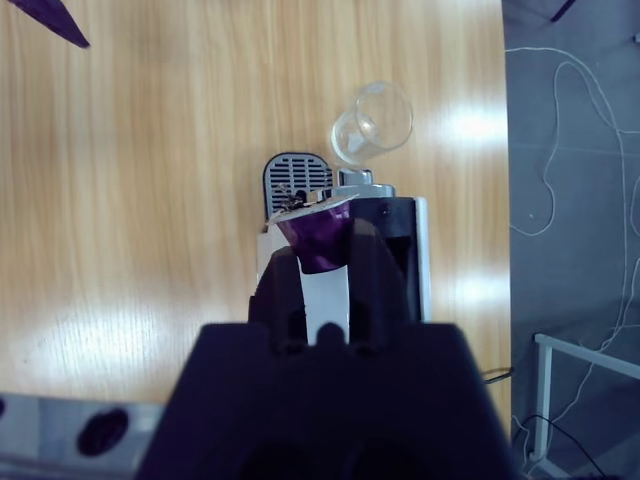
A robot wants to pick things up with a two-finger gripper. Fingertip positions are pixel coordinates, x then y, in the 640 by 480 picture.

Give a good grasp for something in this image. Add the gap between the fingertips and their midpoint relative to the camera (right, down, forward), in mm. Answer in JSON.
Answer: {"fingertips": [[398, 155], [401, 88]], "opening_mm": 83, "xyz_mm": [90, -166, 373]}

